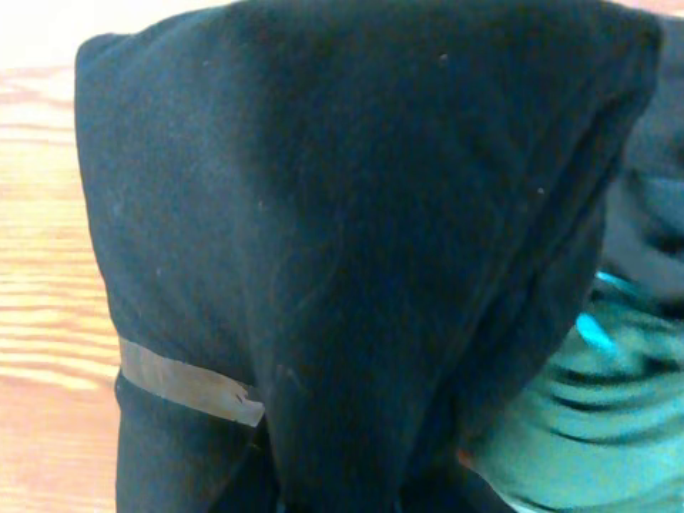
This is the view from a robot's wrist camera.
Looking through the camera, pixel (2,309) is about 0.332 meters away.
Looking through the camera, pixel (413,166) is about 0.073 meters away.
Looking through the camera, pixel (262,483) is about 0.061 meters away.
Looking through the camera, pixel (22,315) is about 0.330 meters away.
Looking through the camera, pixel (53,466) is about 0.297 meters away.
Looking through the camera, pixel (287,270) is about 0.072 meters away.
